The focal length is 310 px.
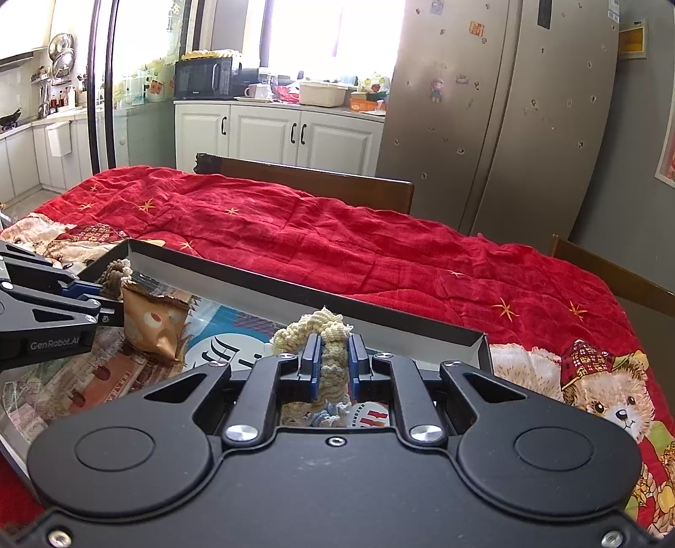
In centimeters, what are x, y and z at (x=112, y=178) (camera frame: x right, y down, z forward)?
(-40.9, -16.1, 45.6)

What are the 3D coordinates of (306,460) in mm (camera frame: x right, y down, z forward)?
(-5, 35, 49)

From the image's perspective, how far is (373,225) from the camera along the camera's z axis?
15.64 inches

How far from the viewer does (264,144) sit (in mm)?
1644

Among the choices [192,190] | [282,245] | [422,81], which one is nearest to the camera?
[282,245]

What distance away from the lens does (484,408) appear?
61mm

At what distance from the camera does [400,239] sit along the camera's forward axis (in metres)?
0.38

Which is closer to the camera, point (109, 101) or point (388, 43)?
point (109, 101)

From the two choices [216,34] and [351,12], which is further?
[216,34]

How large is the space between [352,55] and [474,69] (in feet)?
3.47

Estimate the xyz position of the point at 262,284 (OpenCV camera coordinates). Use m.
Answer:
(-0.055, 0.014, 0.233)

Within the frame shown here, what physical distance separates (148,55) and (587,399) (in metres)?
2.38

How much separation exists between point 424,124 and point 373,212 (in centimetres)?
83.2

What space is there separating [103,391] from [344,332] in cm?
16.9

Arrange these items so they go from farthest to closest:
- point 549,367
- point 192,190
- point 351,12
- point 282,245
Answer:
point 351,12 → point 192,190 → point 282,245 → point 549,367

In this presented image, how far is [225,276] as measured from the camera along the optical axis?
0.782ft

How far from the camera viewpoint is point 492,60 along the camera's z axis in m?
0.86

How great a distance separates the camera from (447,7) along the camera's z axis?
803mm

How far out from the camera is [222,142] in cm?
170.0

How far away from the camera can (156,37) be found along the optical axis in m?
1.39

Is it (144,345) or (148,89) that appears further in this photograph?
(148,89)

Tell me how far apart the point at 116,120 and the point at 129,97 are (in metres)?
0.18

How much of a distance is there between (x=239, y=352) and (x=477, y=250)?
1.048 feet
